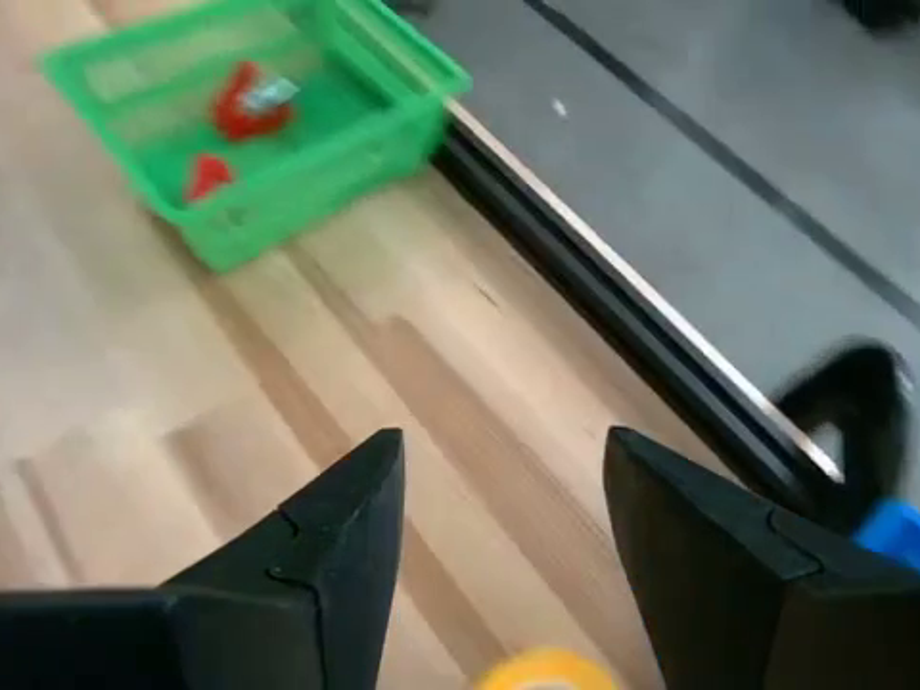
fingertips to the green slotted plastic basket at (334,152) under 10 inches? yes
